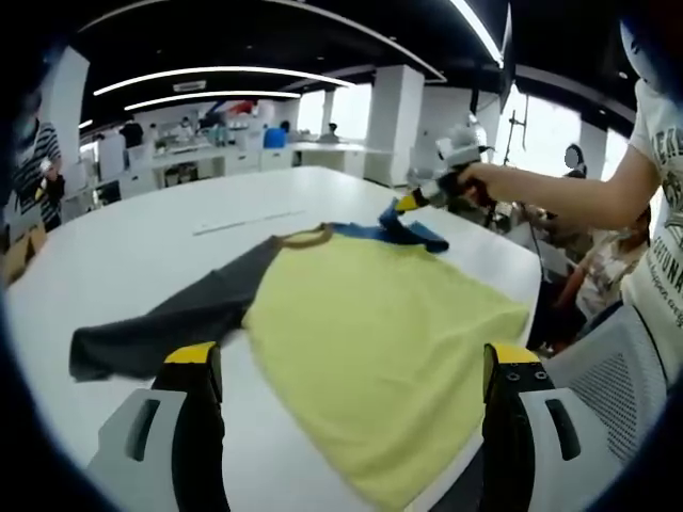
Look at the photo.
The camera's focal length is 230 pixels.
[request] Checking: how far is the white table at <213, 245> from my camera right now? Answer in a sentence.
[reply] The camera is 38 centimeters from the white table at <213, 245>.
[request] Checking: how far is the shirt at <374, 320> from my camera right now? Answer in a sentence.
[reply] The camera is 27 centimeters from the shirt at <374, 320>.
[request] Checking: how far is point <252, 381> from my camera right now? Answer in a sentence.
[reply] The camera is 18 centimeters from point <252, 381>.
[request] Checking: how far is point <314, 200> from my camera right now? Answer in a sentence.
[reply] The camera is 66 centimeters from point <314, 200>.
